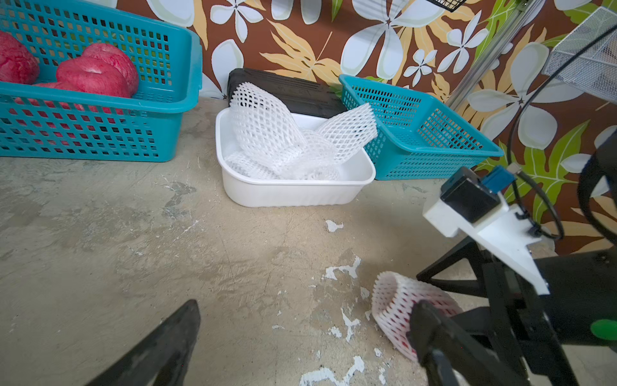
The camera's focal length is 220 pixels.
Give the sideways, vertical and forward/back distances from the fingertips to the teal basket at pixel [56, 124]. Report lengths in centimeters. left: 26 cm, up: 4 cm and forward: 17 cm
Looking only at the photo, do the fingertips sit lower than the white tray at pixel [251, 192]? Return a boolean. true
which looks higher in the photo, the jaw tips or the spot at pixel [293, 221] the spot at pixel [293, 221]
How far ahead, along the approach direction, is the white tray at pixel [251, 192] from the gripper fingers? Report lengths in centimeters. about 18 cm
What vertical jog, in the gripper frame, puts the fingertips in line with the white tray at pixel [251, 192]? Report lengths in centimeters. down: 4 cm
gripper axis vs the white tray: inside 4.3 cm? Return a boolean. false
